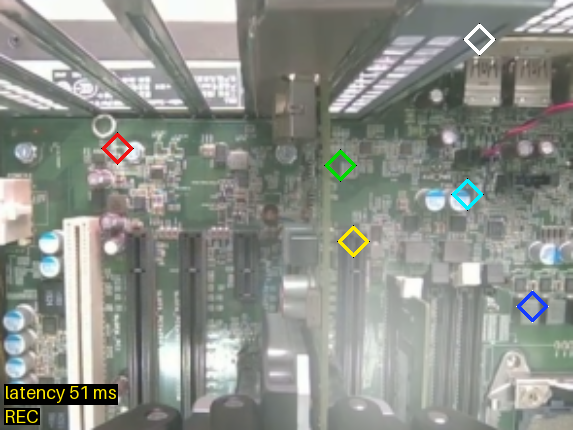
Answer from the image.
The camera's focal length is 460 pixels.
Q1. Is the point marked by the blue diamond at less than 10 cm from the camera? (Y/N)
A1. N.

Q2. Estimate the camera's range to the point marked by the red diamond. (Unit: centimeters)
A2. 17.1 cm.

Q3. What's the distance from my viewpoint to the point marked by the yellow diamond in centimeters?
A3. 17.0 cm.

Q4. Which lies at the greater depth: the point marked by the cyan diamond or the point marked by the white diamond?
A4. The point marked by the cyan diamond.

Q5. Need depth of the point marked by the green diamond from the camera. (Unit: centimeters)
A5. 17.8 cm.

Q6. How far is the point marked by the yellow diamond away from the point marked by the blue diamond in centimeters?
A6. 7.6 cm.

